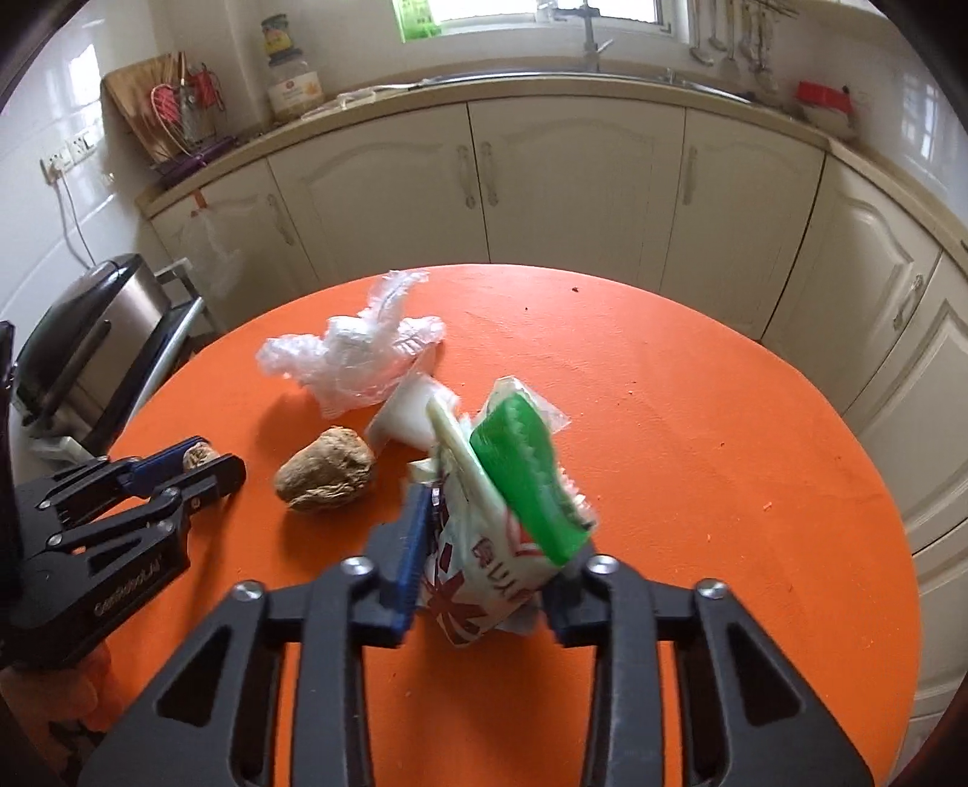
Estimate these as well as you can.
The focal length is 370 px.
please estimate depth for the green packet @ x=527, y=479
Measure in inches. 3.1 inches.
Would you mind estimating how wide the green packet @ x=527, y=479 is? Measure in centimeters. 1.4 centimeters.
